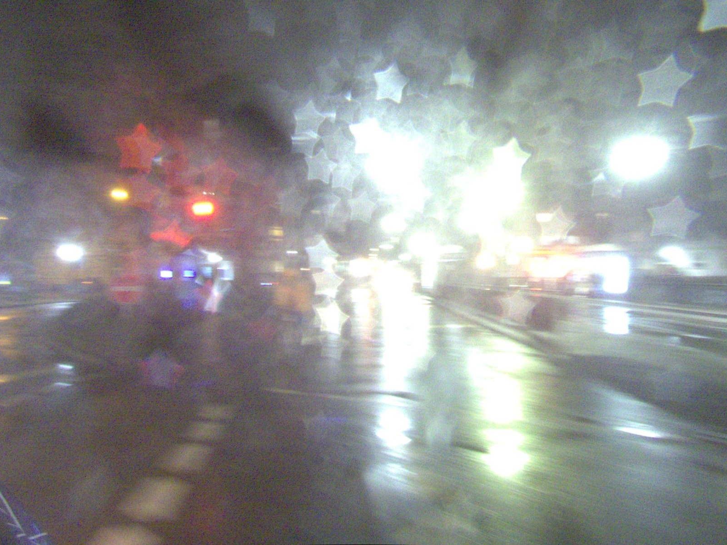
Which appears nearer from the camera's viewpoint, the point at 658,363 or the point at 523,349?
the point at 658,363

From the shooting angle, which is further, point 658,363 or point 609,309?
point 609,309

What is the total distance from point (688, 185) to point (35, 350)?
59.9 meters

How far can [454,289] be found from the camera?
19.5 meters

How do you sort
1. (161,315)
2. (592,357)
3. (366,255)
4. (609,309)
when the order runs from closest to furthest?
1. (592,357)
2. (161,315)
3. (609,309)
4. (366,255)

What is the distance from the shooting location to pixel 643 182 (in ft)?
174

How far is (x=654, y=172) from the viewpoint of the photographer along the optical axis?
52.2 meters

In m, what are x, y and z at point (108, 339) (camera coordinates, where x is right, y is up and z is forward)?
(-5.23, -1.35, 9.28)

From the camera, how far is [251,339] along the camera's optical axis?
10795 millimetres

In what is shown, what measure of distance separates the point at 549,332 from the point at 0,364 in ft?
33.8

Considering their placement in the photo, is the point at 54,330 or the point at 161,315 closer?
the point at 161,315

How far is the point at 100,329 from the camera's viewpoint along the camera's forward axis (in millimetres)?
9558

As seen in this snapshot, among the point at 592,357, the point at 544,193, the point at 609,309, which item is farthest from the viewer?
the point at 544,193

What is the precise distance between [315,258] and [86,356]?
4891 centimetres

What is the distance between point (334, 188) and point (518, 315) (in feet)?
85.7

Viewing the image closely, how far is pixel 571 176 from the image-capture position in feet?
202

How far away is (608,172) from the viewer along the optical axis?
52.3 metres

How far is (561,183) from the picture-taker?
6121 centimetres

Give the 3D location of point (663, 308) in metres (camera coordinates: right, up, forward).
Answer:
(11.64, -1.36, 17.66)

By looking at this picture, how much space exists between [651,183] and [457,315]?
160ft

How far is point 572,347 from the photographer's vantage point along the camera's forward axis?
8553 mm

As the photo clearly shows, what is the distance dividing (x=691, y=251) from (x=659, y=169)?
9.67m

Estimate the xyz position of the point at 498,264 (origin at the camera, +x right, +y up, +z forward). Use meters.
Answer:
(20.44, 1.19, 68.64)
